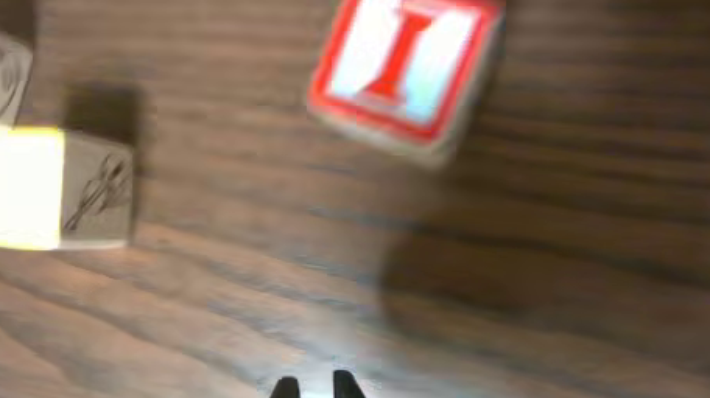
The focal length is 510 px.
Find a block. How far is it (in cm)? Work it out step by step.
Location: (52, 174)
Endpoints: (49, 248), (54, 127)
Apparent size = √((54 - 49)² + (248 - 127)²) = 121 px
Physical size ≈ 3.1 cm
Depth = focal length × physical size / apparent size = 510 × 3.1 / 121 = 13.1 cm
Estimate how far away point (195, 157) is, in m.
0.148
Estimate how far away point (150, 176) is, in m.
0.152
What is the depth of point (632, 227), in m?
0.114
